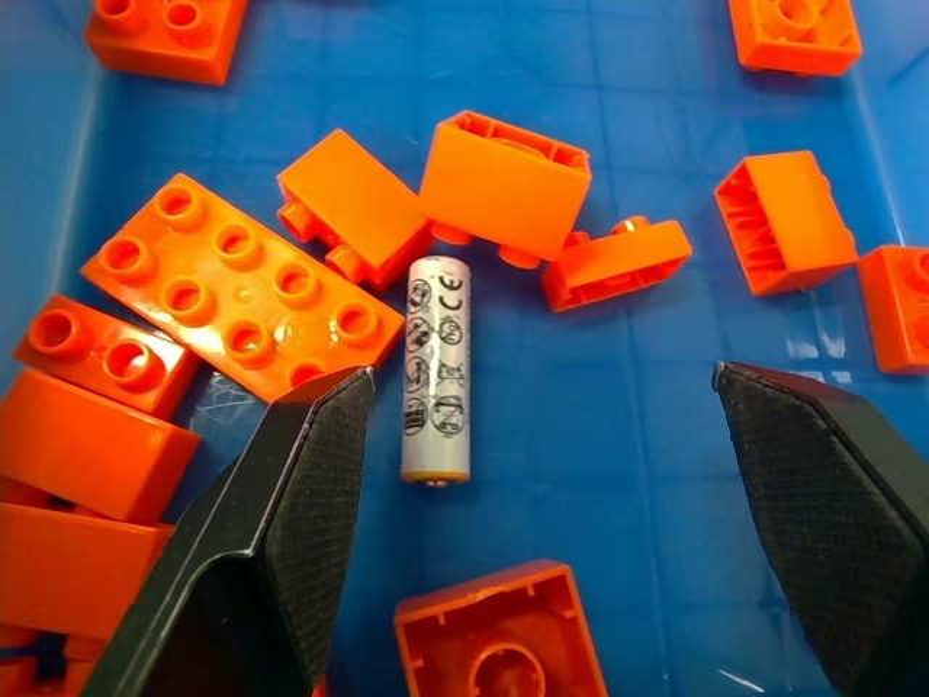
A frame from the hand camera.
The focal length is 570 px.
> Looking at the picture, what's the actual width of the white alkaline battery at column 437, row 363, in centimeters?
1.4
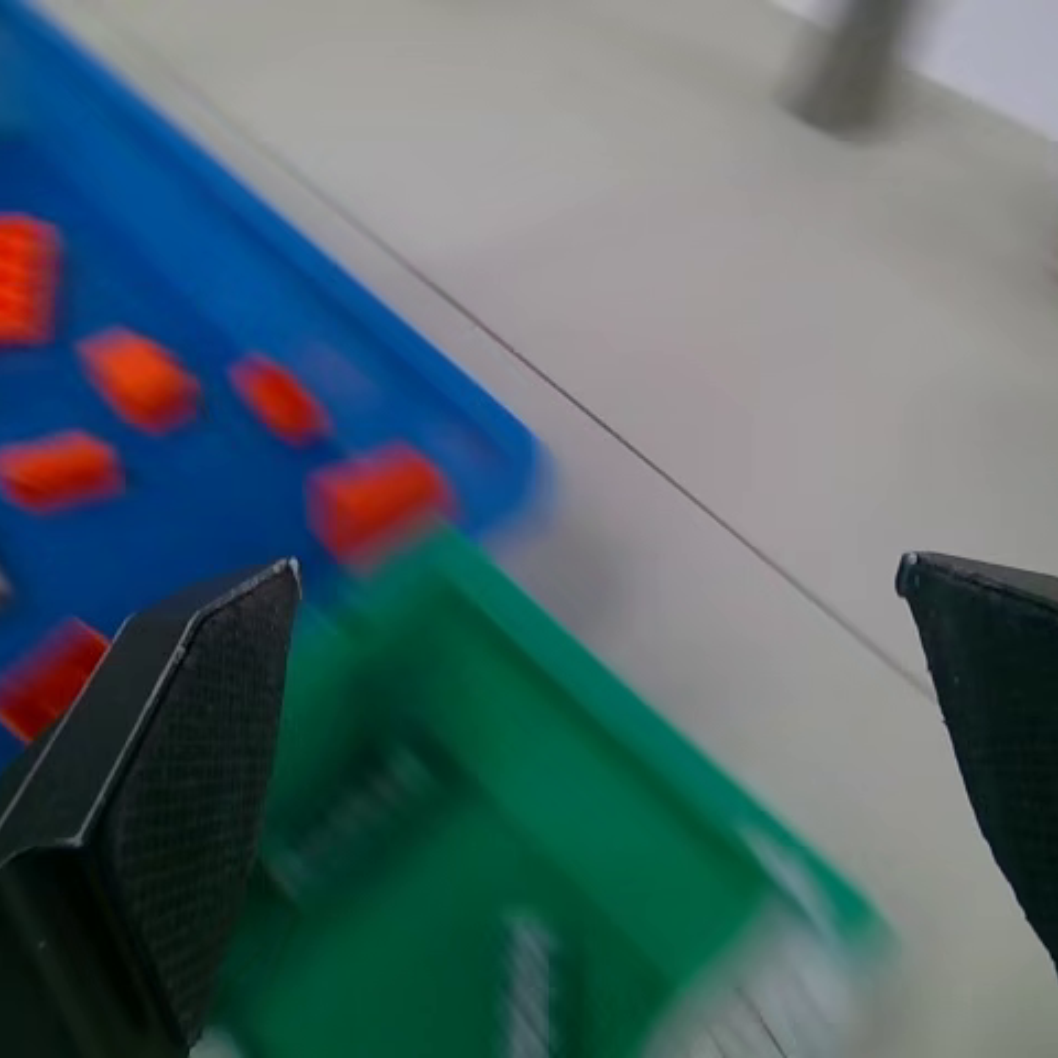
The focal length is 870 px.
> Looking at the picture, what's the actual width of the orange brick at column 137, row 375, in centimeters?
2.7
